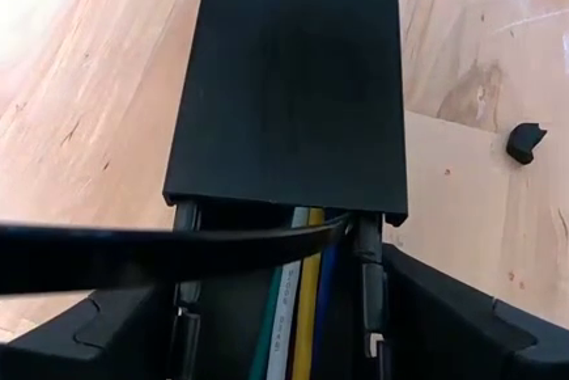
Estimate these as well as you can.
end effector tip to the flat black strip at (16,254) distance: 7.7 centimetres
